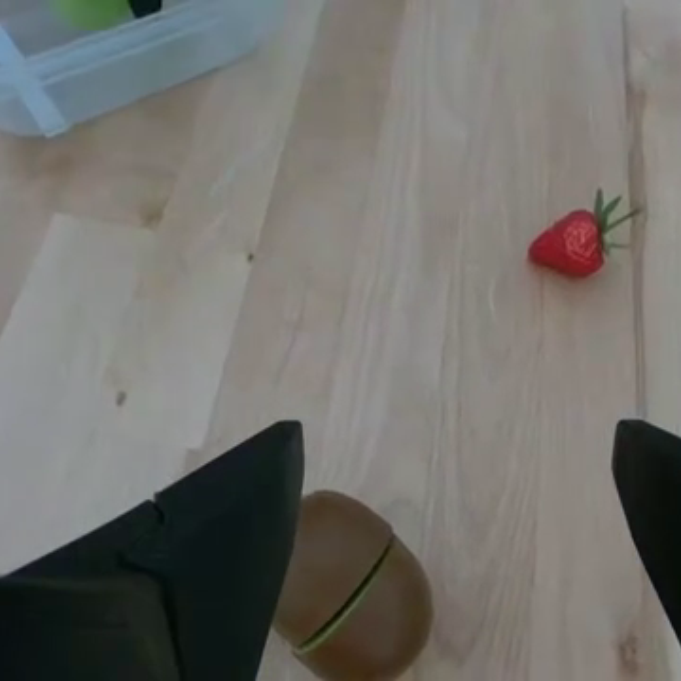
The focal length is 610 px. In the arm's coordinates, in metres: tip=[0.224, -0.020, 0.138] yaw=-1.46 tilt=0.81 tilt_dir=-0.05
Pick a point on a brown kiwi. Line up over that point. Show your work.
Brown kiwi: at (350, 598)
Spot straight below the gripper: (389, 542)
Gap right in the picture: about -0.012 m
Gap up in the picture: about -0.018 m
Picture right, in the arm's axes = (cos(yaw), sin(yaw)) = (cos(-1.46), sin(-1.46)) = (0.111, -0.994)
Picture up, in the arm's axes = (-sin(yaw), cos(yaw)) = (0.994, 0.111)
Move = gap right * picture right + gap up * picture up = -0.012 * (0.111, -0.994) + (-0.018) * (0.994, 0.111) = (-0.019, 0.010) m
Goal = tip + move = (0.224, -0.020) + (-0.019, 0.010) = (0.205, -0.010) m
Distance to move = sqrt((-0.019)^2 + 0.010^2) = 0.021 m
Lined up already (within 0.02 m)? 0.021 >= 0.02, so no
